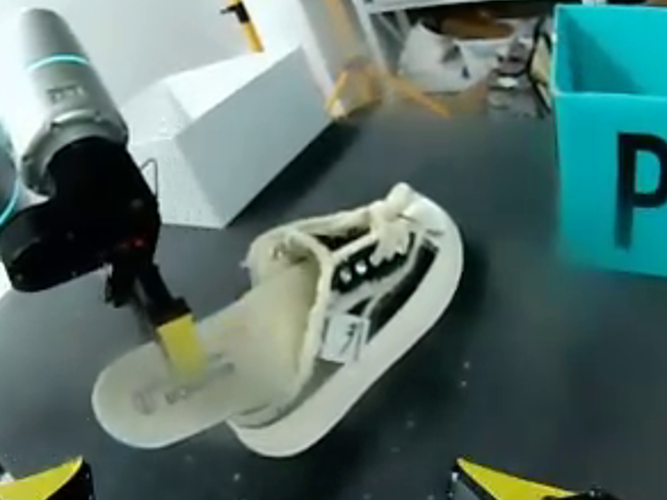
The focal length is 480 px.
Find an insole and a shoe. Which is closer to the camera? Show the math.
Insole: pixel (147, 405), depth ≈ 28.1 cm
Shoe: pixel (380, 268), depth ≈ 33.9 cm
Comparison: 28.1 < 33.9
Closer: insole
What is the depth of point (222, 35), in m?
1.910
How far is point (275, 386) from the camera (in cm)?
31.0
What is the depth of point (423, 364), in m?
0.347
